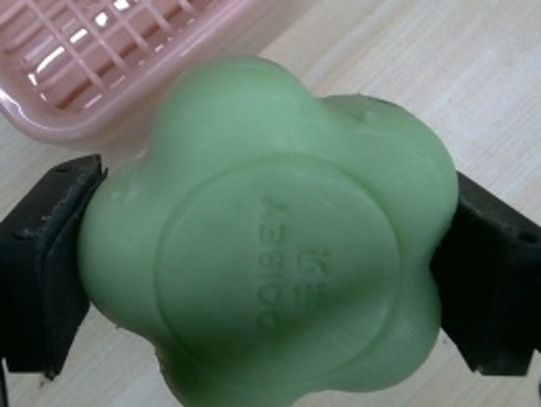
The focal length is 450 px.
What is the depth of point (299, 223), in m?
0.066
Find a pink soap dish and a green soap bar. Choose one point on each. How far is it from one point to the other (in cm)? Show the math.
Pink soap dish: at (75, 1), depth ≈ 15.2 cm
Green soap bar: at (262, 233), depth ≈ 6.7 cm
Gap in the image plane ≈ 8.4 cm
Depth gap = 15.2 - 6.7 = 8.5 cm
Straight-line distance = √(gap in the image plane² + depth gap²) = √(8.4² + 8.5²) = 12.0 cm
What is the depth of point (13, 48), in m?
0.150
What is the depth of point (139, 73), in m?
0.136
